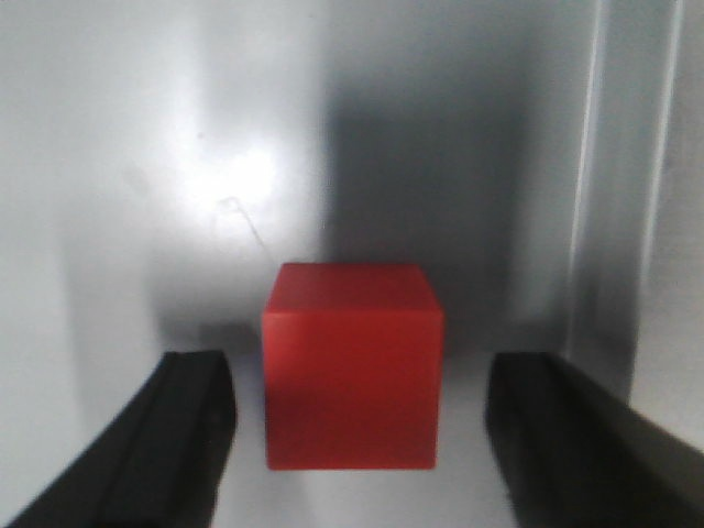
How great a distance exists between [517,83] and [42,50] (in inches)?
4.35

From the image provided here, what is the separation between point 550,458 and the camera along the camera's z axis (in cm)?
8.4

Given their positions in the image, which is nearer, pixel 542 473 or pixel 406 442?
pixel 542 473

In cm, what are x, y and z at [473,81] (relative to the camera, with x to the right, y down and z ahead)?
(2.8, -3.9, 12.7)

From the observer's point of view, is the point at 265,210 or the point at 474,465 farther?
the point at 474,465

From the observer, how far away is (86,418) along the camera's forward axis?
15.3 centimetres

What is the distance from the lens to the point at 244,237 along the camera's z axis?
0.453 feet

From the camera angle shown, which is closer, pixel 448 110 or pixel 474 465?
pixel 448 110

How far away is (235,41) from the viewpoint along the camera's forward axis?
125 millimetres

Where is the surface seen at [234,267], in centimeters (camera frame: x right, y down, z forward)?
(-3.0, 0.6, 14.1)

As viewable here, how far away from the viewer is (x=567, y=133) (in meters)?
0.131

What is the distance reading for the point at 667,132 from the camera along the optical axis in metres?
0.129

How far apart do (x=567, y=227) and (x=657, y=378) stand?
0.047 m

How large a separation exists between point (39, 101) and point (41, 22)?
0.059ft

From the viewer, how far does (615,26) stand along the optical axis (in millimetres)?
124

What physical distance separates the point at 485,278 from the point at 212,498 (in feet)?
0.269

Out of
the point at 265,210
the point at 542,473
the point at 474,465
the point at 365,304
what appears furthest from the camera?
the point at 474,465

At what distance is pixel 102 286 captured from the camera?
142mm

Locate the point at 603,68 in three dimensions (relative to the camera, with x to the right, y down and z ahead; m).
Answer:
(0.058, -0.041, 0.127)

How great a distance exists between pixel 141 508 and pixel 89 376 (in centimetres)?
9.0

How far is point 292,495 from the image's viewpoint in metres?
0.160

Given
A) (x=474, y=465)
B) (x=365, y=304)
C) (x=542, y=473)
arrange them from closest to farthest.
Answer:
(x=542, y=473), (x=365, y=304), (x=474, y=465)

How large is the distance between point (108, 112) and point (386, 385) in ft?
0.298
